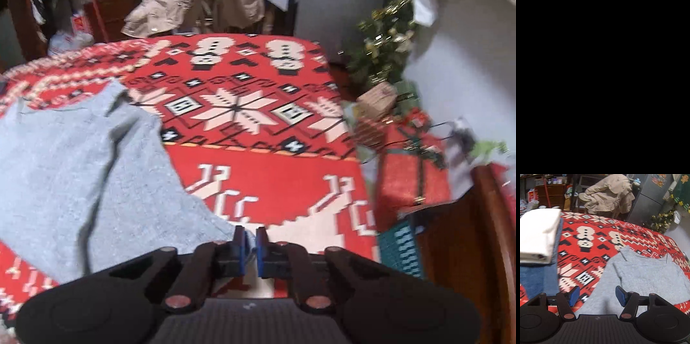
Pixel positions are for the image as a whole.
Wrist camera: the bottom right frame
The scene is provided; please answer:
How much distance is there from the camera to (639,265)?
0.309 meters

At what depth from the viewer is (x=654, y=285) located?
0.283m

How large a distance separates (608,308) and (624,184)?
968 millimetres

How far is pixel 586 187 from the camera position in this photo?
4.393ft

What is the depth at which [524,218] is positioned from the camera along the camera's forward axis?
206 millimetres

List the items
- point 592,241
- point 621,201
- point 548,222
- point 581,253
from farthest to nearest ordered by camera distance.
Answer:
point 621,201 > point 592,241 > point 581,253 > point 548,222

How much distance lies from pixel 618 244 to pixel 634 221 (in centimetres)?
147.6

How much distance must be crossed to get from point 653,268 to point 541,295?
0.348m

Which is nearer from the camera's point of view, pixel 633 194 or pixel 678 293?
pixel 678 293

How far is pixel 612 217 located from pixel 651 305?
111.5 centimetres

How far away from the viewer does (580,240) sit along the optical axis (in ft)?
1.052

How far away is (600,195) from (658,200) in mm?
1111

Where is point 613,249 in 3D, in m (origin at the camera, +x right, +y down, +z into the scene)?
(0.030, -0.035, 0.342)

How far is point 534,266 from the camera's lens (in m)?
0.196

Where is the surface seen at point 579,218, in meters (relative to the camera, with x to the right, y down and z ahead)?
(-0.114, -0.189, 0.416)

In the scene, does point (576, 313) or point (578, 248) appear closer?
point (576, 313)

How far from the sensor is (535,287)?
0.158 meters

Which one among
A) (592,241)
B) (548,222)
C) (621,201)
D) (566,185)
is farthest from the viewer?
(566,185)

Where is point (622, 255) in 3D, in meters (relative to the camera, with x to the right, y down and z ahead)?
(0.058, -0.012, 0.315)

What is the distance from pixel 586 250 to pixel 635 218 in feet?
5.122

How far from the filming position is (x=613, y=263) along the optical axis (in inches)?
11.20

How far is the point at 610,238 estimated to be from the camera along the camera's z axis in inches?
14.93
